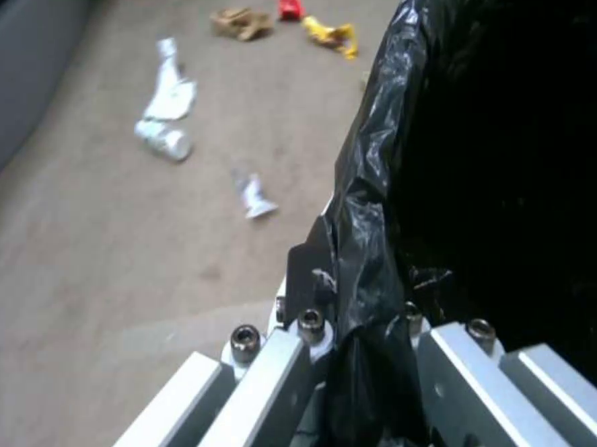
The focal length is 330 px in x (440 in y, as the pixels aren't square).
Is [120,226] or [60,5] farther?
[60,5]

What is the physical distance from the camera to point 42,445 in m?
0.439

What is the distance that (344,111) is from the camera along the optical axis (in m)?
0.762

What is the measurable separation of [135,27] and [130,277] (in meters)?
0.838

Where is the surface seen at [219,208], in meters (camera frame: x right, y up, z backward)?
(-0.153, 0.021, -0.640)

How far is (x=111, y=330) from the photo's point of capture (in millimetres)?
521

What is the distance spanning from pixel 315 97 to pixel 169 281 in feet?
1.531

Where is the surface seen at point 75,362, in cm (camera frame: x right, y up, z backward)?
(-34.4, -16.1, -49.7)

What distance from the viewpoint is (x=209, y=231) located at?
0.612 metres

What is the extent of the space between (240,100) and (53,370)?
1.866 feet

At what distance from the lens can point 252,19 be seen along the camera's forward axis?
0.975m

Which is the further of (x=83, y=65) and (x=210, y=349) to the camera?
(x=83, y=65)

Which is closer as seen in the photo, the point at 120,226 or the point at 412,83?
the point at 412,83

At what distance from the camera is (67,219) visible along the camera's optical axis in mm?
660

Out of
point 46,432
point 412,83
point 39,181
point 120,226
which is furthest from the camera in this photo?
point 39,181

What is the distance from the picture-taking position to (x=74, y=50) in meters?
1.061

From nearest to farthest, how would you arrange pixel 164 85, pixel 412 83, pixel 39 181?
pixel 412 83, pixel 39 181, pixel 164 85

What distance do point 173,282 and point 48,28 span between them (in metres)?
0.804

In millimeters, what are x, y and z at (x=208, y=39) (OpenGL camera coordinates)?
(-278, 427, -1019)

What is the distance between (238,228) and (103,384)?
0.917 ft

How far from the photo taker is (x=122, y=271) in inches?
22.78

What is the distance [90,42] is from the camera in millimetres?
1100

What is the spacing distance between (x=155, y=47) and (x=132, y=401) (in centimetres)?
85.6
